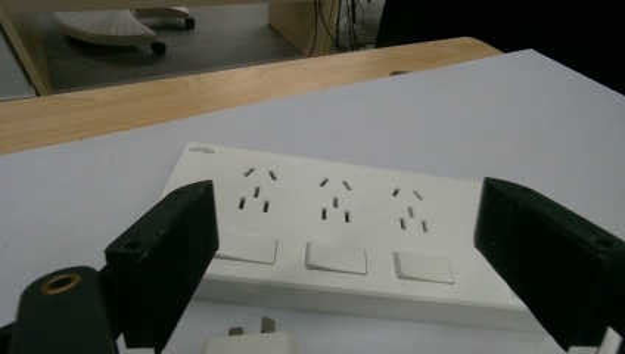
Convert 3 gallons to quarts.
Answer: 3 gallons is equal to 12 quarts.
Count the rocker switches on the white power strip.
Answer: Three switches.
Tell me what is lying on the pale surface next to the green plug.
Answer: The plug is white rather than green, and a white power strip lies next to it.
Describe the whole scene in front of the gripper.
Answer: A white power strip with sockets and switches lies on a pale surface between the gripper's dark fingers, with part of a white plug at the bottom edge. Behind it are a light wood edge, a grey floor, some cables and the base of a chair on casters.
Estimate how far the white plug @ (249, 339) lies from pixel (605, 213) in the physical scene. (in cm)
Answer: About 28.6 cm, straight-line.
